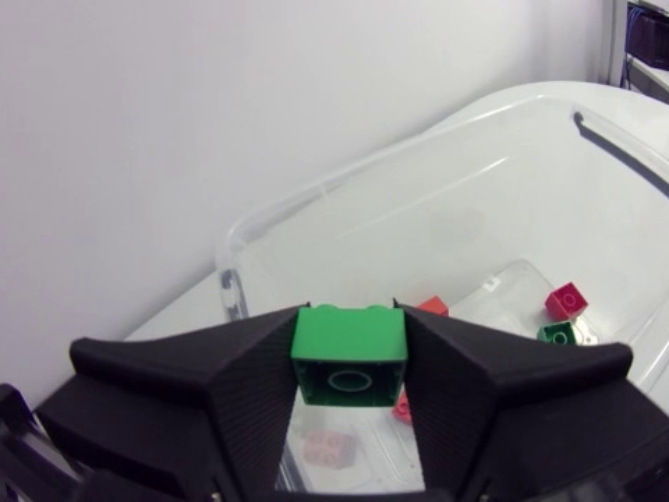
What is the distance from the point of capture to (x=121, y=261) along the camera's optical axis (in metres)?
0.34

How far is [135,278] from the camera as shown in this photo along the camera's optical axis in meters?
0.36

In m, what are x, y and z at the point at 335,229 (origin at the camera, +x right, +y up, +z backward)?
(0.000, 0.013, -0.189)

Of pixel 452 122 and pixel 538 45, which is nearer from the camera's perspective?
pixel 452 122

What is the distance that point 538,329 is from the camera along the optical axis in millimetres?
250

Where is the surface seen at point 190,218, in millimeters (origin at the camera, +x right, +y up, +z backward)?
(-183, 39, -369)

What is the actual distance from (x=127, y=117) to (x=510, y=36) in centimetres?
76.8

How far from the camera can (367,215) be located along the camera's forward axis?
19.1 cm

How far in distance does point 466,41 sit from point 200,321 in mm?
648

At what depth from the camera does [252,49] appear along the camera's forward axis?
297mm

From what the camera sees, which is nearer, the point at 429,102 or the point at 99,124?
the point at 99,124

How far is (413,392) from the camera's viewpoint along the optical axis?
0.255 ft

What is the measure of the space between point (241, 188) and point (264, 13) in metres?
0.22

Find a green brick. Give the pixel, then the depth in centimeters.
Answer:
(351,354), 8.0 centimeters

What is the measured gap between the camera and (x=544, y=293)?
0.886 ft

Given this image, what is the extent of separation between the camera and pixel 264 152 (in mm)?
384

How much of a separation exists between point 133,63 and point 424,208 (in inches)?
12.18

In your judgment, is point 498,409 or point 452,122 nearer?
point 498,409
